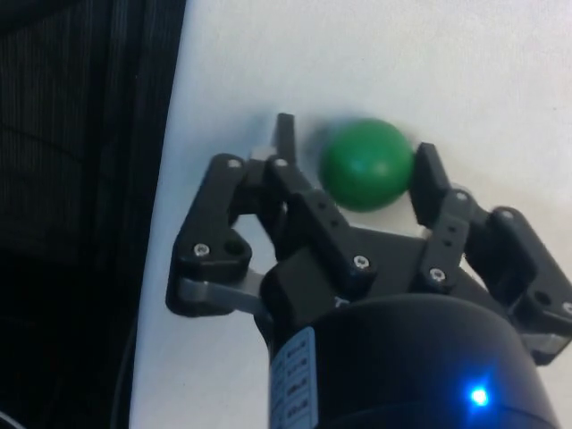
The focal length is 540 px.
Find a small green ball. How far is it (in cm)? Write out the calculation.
Position in the image: (366, 165)
Edges: (338, 133), (396, 198)
Size in pixels = √((396 − 338)² + (198 − 133)²) = 87 px
Real size ≈ 3.8 cm
Depth = focal length × real size ÷ size in pixels = 540 × 3.8 ÷ 87 = 23.6 cm
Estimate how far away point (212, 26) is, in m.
0.249
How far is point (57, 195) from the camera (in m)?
1.144
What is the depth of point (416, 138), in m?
0.268
